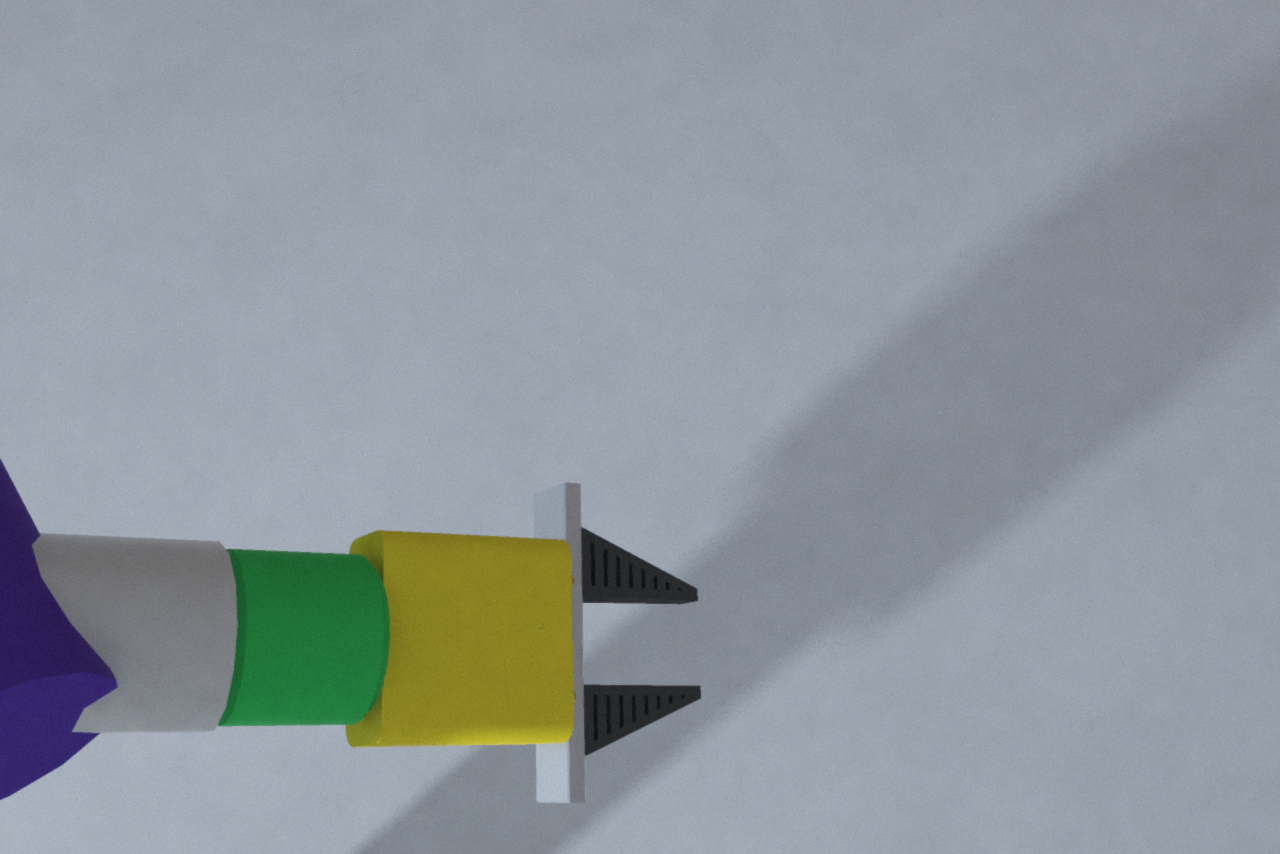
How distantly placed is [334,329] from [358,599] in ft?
1.366

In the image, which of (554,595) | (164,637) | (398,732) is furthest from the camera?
(554,595)

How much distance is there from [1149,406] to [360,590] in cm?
51.6

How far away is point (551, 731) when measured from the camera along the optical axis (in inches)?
17.75

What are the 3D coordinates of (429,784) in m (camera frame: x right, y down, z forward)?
(-0.097, 0.166, 0.722)

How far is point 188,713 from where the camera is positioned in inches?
15.84

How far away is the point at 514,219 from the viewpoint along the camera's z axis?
2.782 feet

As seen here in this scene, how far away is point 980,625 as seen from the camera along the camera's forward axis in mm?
758

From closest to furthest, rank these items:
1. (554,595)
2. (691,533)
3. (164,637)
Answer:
(164,637)
(554,595)
(691,533)

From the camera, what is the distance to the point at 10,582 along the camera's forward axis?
37.3cm

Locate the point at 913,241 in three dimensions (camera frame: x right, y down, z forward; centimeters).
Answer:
(14.9, -10.1, 84.7)

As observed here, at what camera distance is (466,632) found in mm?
443

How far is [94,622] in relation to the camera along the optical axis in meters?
0.384

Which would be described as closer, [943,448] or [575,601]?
[575,601]

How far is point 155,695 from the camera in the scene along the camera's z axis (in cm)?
39.5

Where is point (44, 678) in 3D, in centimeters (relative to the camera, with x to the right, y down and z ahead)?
(-13.8, 5.8, 36.1)

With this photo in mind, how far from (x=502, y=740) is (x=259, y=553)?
87mm

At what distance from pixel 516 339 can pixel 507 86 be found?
0.162 meters

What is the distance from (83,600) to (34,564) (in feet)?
0.048

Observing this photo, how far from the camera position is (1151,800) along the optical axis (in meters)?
0.724

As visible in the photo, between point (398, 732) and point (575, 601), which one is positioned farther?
point (575, 601)

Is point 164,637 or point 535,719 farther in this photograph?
point 535,719

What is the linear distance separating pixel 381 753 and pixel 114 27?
0.456 m
